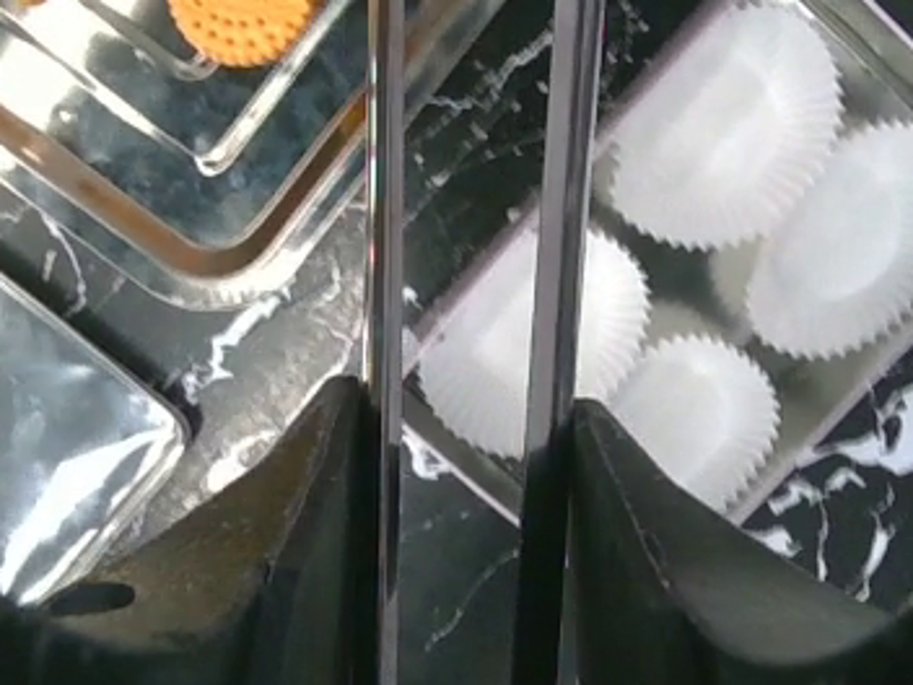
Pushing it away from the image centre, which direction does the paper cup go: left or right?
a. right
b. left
a
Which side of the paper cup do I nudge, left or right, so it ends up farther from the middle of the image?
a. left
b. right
a
